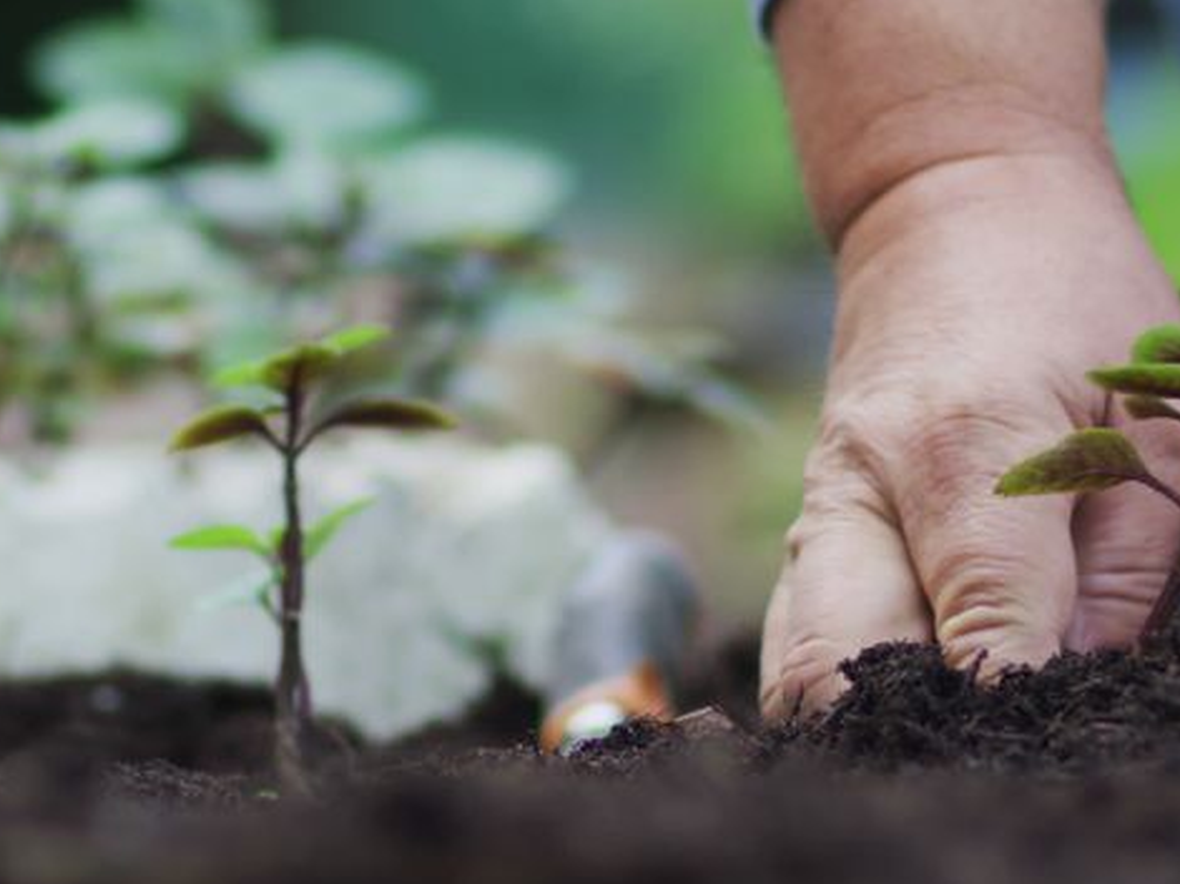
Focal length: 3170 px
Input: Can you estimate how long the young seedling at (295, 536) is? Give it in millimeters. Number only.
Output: 88
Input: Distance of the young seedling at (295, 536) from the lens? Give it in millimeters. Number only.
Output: 638
